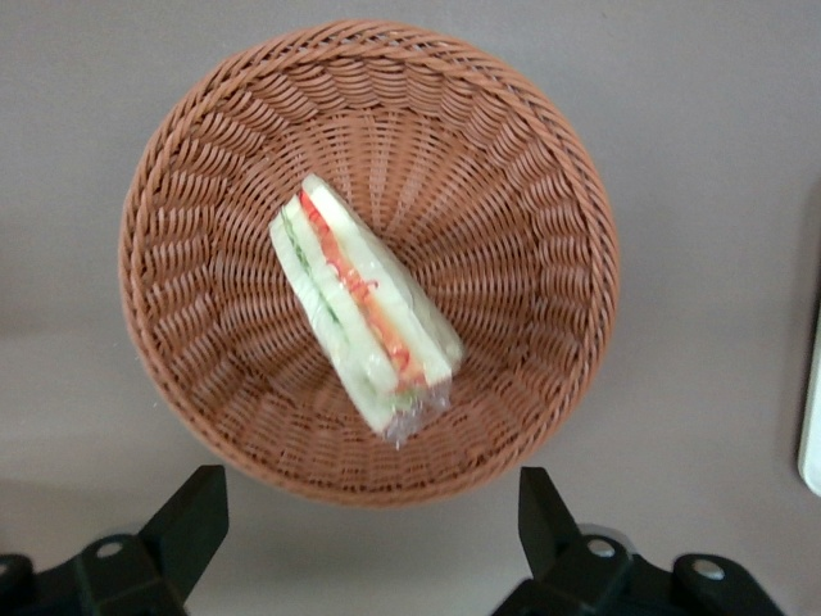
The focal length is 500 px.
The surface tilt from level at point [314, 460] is 59 deg.
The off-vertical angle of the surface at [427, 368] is 67 deg.
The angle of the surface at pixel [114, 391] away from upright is 90 deg.
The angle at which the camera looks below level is 73 deg.
